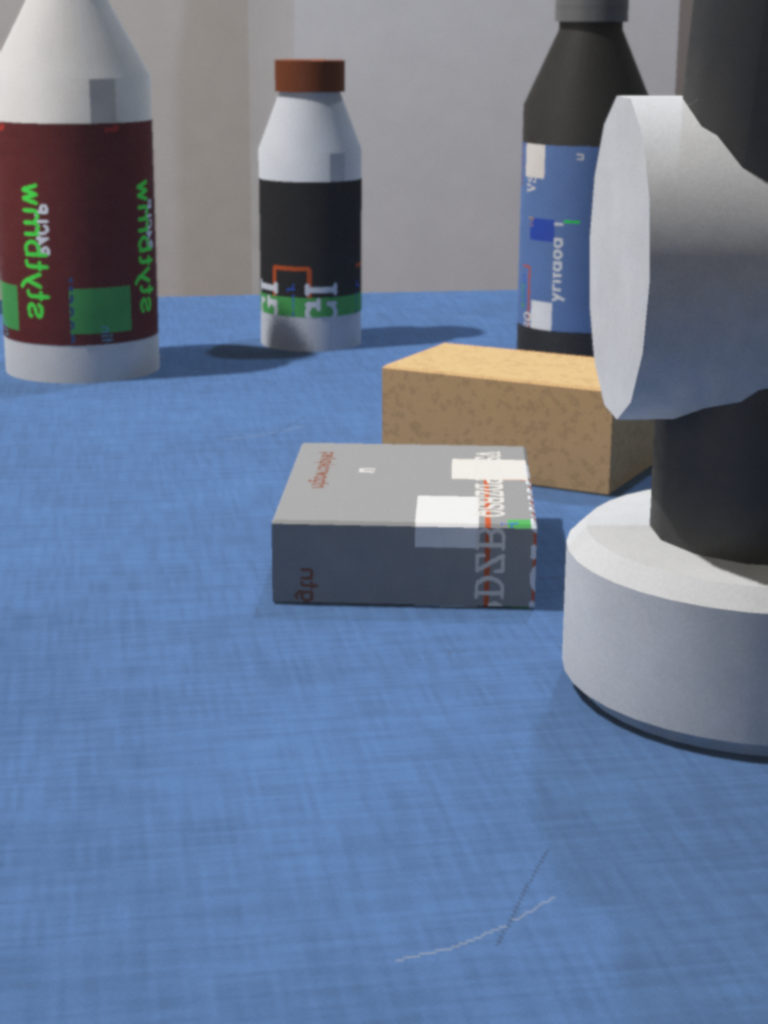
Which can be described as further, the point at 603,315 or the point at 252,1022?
the point at 603,315

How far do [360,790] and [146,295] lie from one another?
0.399 metres

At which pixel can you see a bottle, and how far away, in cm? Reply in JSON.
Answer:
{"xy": [310, 212], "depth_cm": 72.6}

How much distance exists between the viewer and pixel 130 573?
1.462 ft

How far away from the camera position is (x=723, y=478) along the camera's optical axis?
0.341m

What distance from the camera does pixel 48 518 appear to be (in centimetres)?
49.4

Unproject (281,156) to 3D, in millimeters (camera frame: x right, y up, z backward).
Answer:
(-43, 150, -723)

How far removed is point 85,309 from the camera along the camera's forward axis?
668mm

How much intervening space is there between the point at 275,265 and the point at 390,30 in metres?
1.455

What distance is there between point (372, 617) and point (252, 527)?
8.3 cm

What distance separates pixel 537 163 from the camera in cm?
69.8

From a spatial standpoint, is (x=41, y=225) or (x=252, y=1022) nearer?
(x=252, y=1022)

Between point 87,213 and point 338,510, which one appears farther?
point 87,213

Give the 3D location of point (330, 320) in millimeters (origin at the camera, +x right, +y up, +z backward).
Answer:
(-23, 83, -741)

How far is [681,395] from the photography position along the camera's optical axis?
0.333 metres

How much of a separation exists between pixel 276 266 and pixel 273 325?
0.085 ft

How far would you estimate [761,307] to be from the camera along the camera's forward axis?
31.9 cm

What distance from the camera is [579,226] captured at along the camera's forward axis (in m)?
0.695
